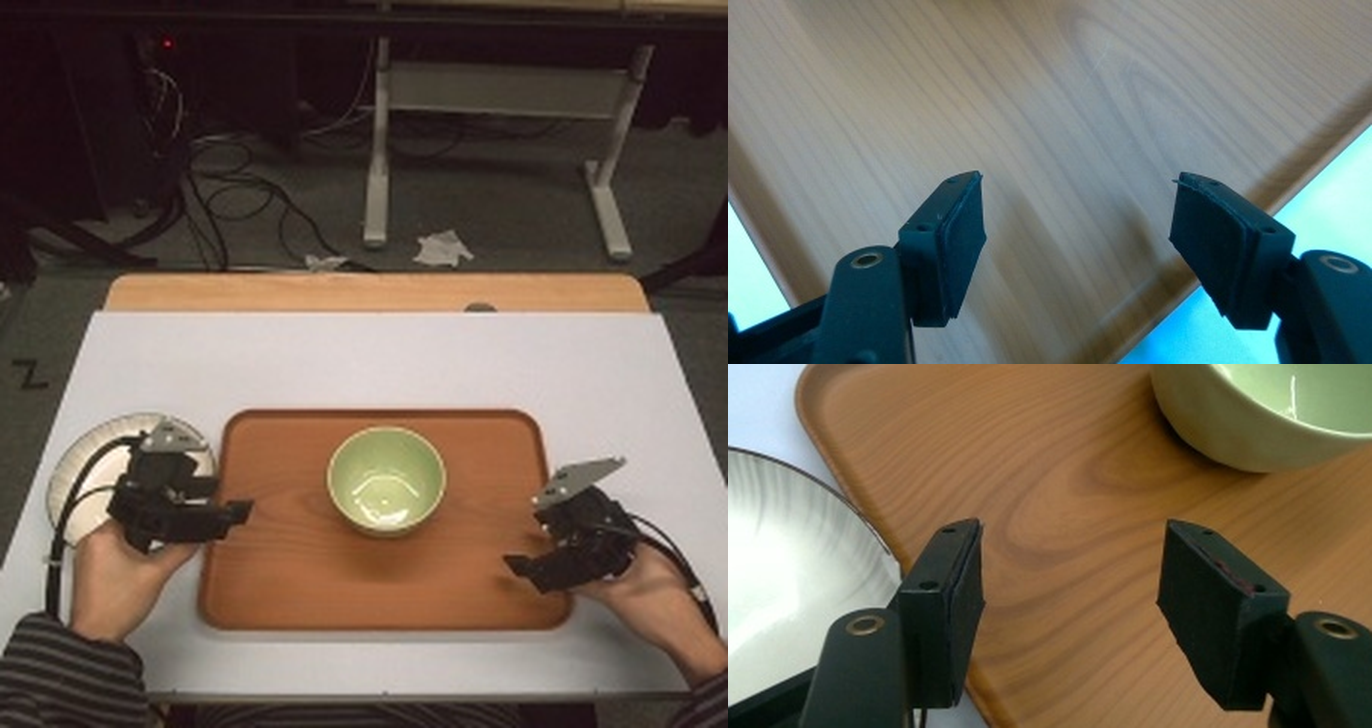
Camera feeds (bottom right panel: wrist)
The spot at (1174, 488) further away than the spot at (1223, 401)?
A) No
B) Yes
B
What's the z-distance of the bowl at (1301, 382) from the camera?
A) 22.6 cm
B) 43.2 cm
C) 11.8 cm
A
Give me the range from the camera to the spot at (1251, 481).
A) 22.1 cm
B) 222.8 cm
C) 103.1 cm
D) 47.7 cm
A
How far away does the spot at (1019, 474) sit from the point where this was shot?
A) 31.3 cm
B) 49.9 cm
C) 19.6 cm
C
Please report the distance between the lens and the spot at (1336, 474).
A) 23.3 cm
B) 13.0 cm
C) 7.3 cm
A
